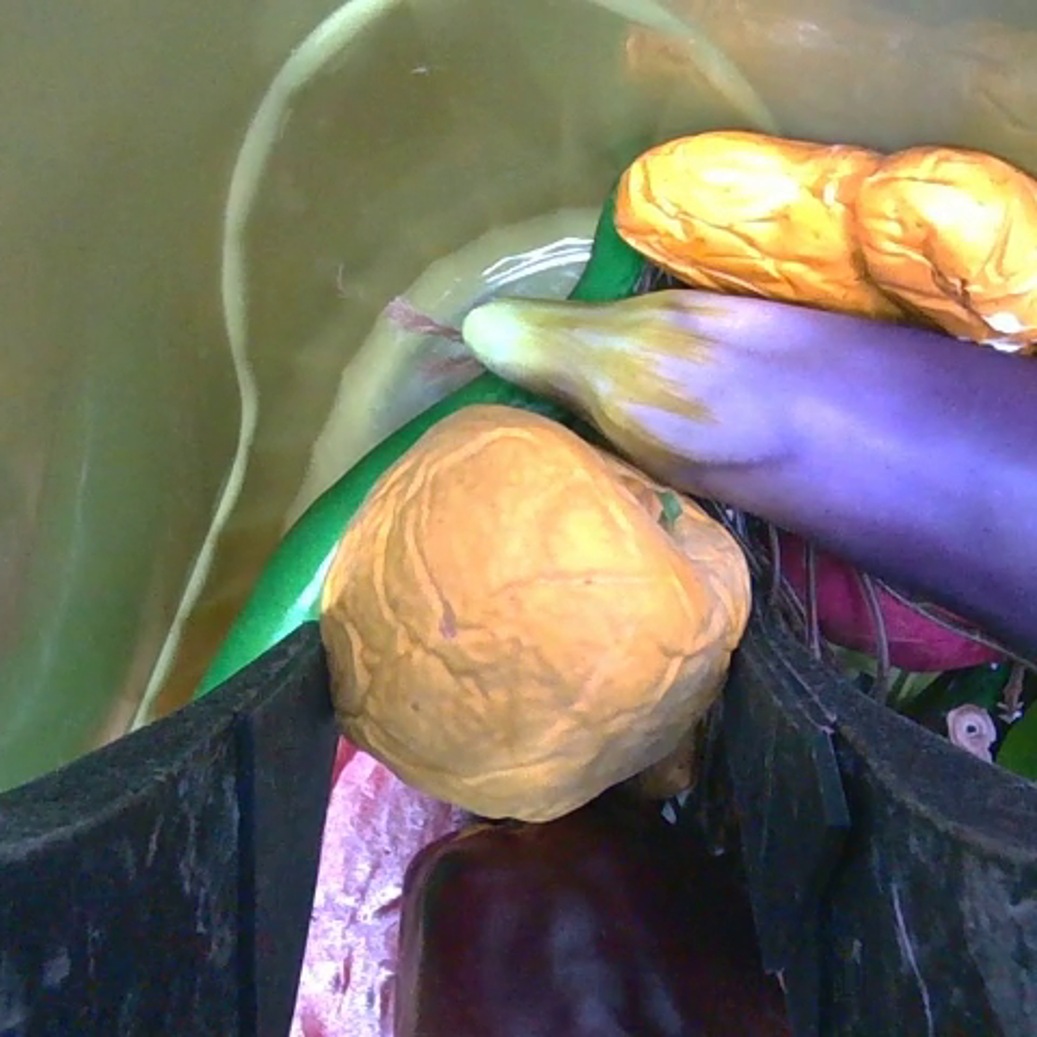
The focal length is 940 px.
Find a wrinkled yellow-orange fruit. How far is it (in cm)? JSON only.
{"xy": [539, 588], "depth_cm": 11.3}
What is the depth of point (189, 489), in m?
0.15
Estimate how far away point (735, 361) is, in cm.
13.2
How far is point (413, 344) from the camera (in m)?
0.17
